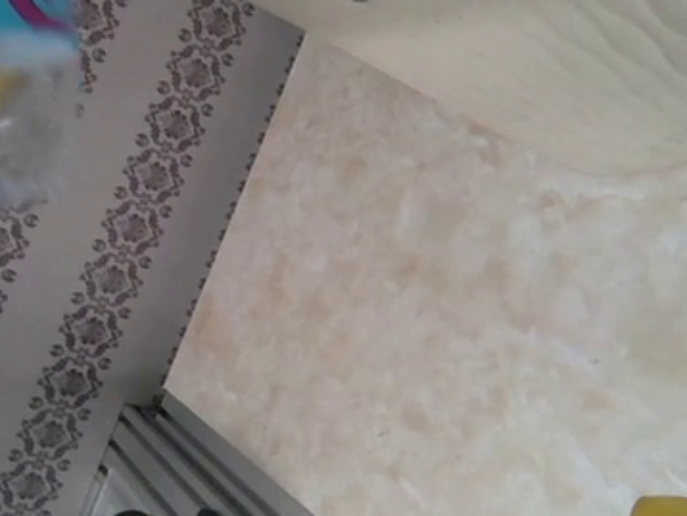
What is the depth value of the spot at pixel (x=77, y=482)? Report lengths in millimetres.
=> The camera is 801 mm from the spot at pixel (x=77, y=482).
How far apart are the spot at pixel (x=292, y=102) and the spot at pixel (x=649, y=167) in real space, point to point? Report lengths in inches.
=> I'd say 15.9 in.
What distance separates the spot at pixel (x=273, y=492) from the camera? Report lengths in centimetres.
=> About 60.0 cm.
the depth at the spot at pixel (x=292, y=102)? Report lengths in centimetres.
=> Approximately 76.4 cm.
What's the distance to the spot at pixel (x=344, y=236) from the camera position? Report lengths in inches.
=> I'd say 25.0 in.
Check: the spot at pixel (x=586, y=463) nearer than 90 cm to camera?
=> Yep.
